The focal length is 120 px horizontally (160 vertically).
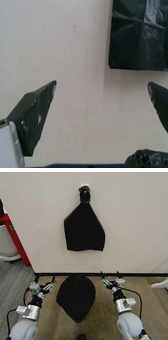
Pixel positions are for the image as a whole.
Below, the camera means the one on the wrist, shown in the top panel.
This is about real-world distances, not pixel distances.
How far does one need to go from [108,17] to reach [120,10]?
0.056 metres

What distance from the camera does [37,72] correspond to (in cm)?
43.7

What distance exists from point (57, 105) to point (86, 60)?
175mm

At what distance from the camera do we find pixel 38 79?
443mm

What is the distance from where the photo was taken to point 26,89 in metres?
0.447

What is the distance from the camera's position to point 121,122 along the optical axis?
51.5cm

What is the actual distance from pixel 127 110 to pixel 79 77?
0.235 meters

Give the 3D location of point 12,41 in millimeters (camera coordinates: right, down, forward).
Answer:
(-232, -105, 404)

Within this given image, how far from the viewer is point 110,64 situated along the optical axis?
40.4cm

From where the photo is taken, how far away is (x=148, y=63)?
16.01 inches

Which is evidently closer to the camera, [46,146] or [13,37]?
[13,37]

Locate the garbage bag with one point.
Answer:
(148, 157)

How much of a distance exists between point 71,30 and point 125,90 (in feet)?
0.901

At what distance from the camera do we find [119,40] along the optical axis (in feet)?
1.262

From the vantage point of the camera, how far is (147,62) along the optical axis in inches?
15.91

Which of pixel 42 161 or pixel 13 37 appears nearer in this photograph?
pixel 13 37

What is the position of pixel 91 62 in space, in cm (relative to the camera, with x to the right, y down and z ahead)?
(2.9, -5.9, 44.8)

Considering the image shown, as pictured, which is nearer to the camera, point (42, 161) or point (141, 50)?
point (141, 50)
